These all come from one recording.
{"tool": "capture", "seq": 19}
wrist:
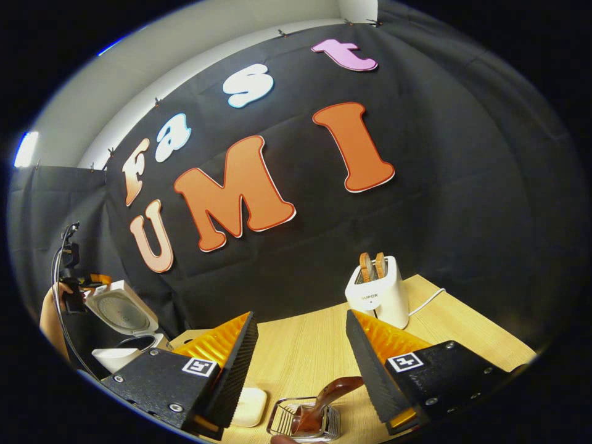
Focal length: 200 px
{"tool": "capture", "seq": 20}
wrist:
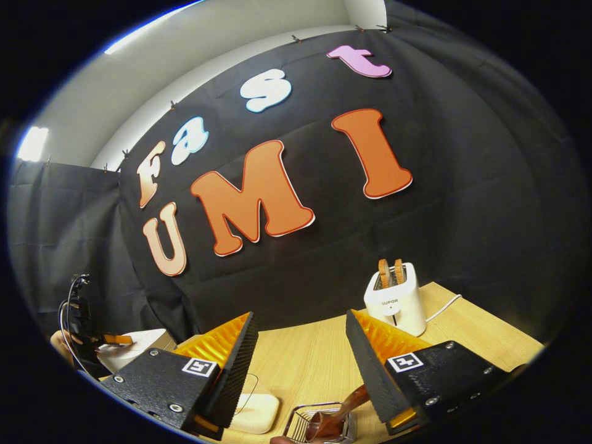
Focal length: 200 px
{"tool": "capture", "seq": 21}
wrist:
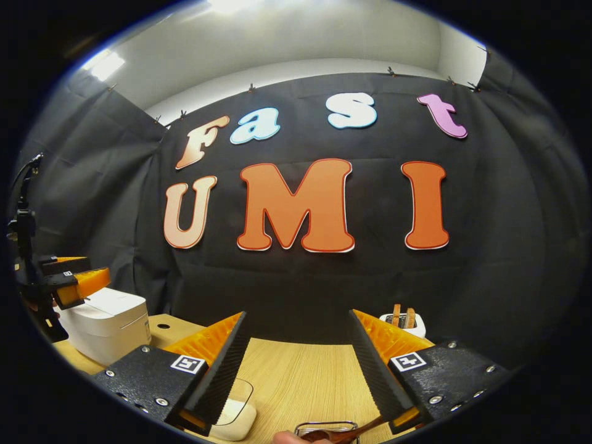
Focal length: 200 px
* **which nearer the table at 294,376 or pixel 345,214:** the table at 294,376
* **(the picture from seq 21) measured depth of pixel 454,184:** 469 millimetres
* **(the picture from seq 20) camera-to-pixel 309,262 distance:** 557 millimetres
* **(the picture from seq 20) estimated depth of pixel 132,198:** 797 millimetres
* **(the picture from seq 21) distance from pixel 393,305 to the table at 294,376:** 350 millimetres
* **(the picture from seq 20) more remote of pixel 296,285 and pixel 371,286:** pixel 296,285
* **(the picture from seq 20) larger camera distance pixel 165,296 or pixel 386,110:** pixel 165,296
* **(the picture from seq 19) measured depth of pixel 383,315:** 345 millimetres
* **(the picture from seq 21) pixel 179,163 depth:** 801 millimetres
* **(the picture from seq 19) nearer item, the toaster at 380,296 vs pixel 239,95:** the toaster at 380,296
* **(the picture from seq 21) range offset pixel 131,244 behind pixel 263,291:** 212 millimetres
